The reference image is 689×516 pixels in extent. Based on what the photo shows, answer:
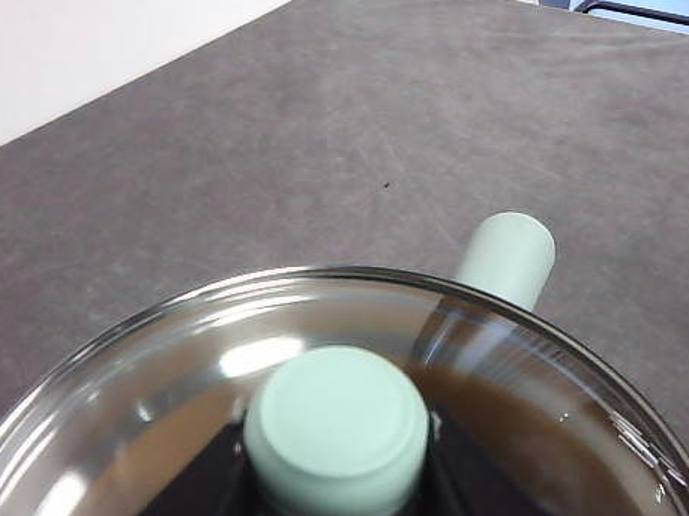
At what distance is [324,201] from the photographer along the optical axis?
47.6 cm

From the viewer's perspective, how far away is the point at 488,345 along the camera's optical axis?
17.4 centimetres

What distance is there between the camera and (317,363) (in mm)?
111

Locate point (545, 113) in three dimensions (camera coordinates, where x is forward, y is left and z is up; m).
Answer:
(0.558, -0.163, 0.118)

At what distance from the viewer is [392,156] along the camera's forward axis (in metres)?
0.52

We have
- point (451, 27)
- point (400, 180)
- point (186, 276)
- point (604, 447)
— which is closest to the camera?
point (604, 447)

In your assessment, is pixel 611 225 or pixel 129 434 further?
pixel 611 225

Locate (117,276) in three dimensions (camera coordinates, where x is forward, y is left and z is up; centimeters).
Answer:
(42.0, 14.0, -1.2)

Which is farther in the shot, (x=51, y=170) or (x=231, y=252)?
(x=51, y=170)

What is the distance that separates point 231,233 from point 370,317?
0.928 ft

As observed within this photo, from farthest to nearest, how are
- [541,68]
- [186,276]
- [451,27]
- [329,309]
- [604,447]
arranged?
[451,27] > [541,68] > [186,276] > [329,309] > [604,447]

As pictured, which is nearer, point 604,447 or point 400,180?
point 604,447

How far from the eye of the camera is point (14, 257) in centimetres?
43.8

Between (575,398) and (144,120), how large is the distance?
485 millimetres

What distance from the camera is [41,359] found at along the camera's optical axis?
37.0 cm

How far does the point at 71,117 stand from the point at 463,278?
44.9cm

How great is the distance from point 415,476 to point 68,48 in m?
0.56

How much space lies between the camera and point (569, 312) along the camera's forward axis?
386 mm

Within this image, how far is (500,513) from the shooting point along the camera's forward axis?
0.09 m

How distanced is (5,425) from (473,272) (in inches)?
6.00

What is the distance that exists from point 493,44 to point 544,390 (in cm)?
55.6

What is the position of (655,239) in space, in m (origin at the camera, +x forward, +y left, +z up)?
(0.432, -0.195, 0.012)

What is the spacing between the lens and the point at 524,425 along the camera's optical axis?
16.4 cm
